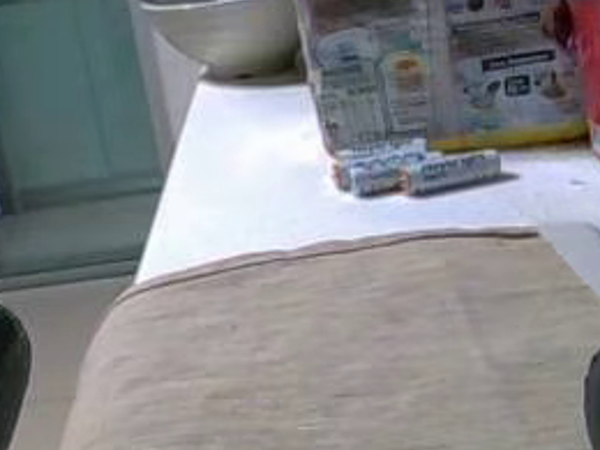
distance camera the spot at (291, 361)
No need to be exact. Spell it out.
Answer:
Thirty centimetres
So how far away from us is the spot at (411, 294) in this picture? No need to be exact. Spell it out.
Answer:
Thirty-three centimetres
camera to the spot at (414, 121) distance pls
No need to be exact. Spell it out.
Answer:
Forty-eight centimetres
What is the depth value of the spot at (162, 238)? No need to be exact. Spell it out.
Answer:
Forty-two centimetres
